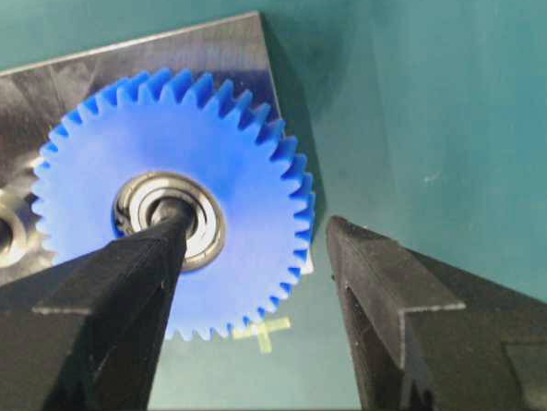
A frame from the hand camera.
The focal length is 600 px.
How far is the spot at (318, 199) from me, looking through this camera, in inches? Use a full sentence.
Along the camera's viewing axis, the spot at (318, 199) is 10.0 inches out.
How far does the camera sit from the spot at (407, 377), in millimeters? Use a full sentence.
Relative to the camera, the spot at (407, 377) sits at a depth of 100 millimeters.
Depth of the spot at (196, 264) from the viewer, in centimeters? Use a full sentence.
Measured from the camera, the spot at (196, 264) is 18.3 centimeters away.
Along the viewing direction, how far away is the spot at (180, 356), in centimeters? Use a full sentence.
The spot at (180, 356) appears at a camera distance of 28.1 centimeters.
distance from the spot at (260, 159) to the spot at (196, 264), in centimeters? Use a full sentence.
The real-world distance between the spot at (260, 159) and the spot at (196, 264) is approximately 4.0 centimeters.
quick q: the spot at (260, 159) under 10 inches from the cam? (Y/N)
Y.
